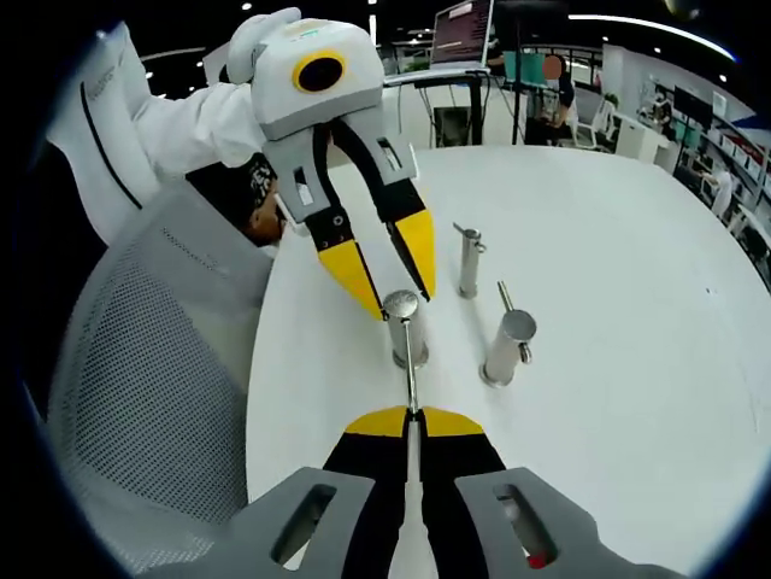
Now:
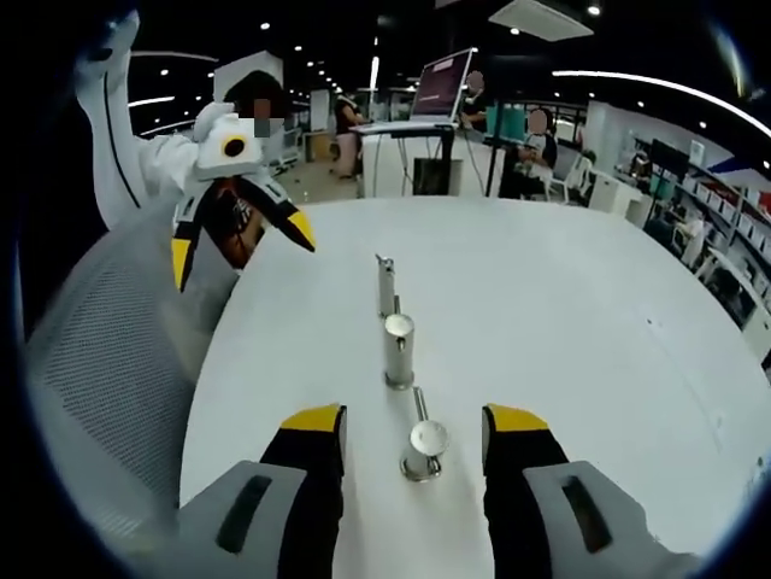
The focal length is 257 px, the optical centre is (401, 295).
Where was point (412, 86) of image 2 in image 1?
[415, 39]
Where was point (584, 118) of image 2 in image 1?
[600, 62]
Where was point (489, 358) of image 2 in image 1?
[579, 335]
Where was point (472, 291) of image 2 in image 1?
[548, 254]
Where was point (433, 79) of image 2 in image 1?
[449, 26]
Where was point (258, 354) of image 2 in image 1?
[317, 355]
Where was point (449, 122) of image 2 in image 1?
[481, 67]
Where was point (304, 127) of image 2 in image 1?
hidden
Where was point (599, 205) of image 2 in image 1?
[627, 150]
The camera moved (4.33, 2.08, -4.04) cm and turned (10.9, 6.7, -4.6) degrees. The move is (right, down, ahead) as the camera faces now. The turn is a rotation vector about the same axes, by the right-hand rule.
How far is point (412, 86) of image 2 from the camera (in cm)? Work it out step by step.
Match in image 1: (415, 39)
Lens distortion: too large to triangulate
Depth ≈ 382.6 cm
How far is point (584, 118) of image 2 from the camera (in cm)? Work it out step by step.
Match in image 1: (600, 62)
Lens distortion: too large to triangulate
Depth ≈ 319.7 cm
